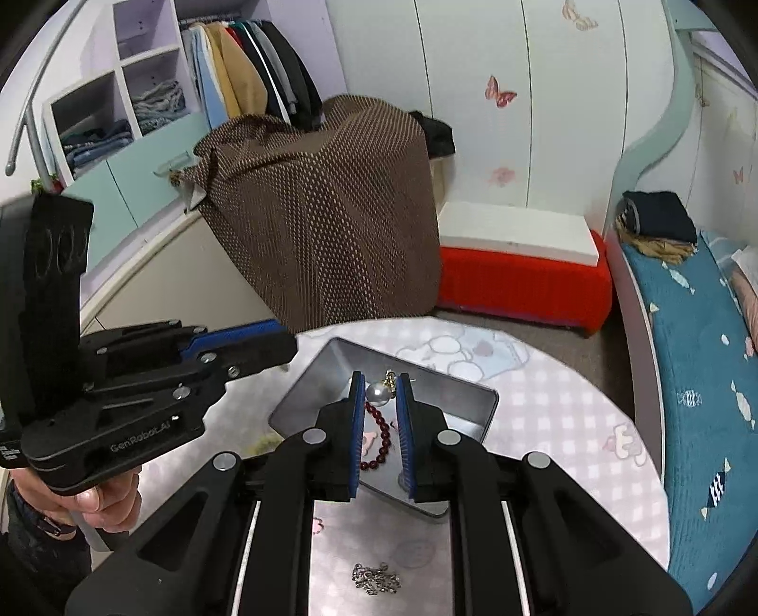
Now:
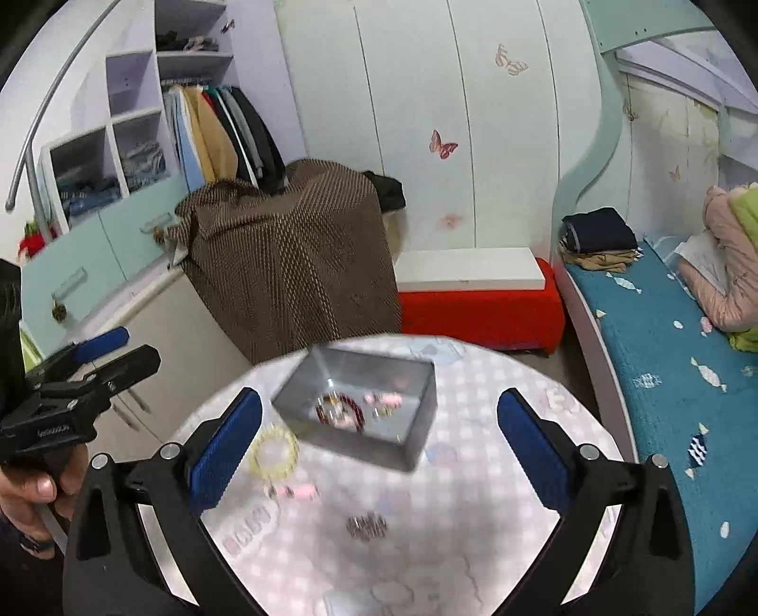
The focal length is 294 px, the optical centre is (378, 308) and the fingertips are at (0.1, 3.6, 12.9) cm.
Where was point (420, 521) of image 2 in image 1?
[442, 582]
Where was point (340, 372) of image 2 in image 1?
[366, 369]
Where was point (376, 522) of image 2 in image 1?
[388, 574]
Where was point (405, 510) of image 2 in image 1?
[426, 566]
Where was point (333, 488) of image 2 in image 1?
[342, 524]
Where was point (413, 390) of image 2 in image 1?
[465, 412]
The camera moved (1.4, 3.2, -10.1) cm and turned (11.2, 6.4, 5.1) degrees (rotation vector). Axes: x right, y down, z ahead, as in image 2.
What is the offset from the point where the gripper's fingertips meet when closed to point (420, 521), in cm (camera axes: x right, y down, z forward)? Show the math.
Match in image 1: (442, 582)
Lens distortion: too large to triangulate
Depth by eye: about 20.5 cm
Right of the camera: about 3.7 cm
Down from the camera: about 18.6 cm
Offset = (right, down, depth) - fingertips = (3.7, 18.6, 20.5) - (0.1, 3.6, 12.9) = (3.6, 15.0, 7.6) cm
Is that point where the fingertips would close? no
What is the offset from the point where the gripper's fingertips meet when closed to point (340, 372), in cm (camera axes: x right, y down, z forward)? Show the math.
Match in image 1: (366, 369)
Lens distortion: small
Corrected for the turn = (366, 369) rotated by (-11.2, -6.4, -5.1) degrees = (340, 436)
Disparity in y = 436 - 372 = 64 px
Pixels from centre = 436 - 308 = 128 px
Depth = (focal length * move down - pixels from centre * move ahead) / disparity = (294 * 3.2 - 128 * (-10.1)) / 64 = (940.8 - (-1292.8)) / 64 = 2233.6 / 64 = 34.9 cm
Right of the camera: about -4.6 cm
Down from the camera: about 7.7 cm
Offset = (right, down, depth) - fingertips = (-4.6, 7.7, 34.9) - (0.1, 3.6, 12.9) = (-4.7, 4.1, 22.0) cm
Is that point where the fingertips would close? no
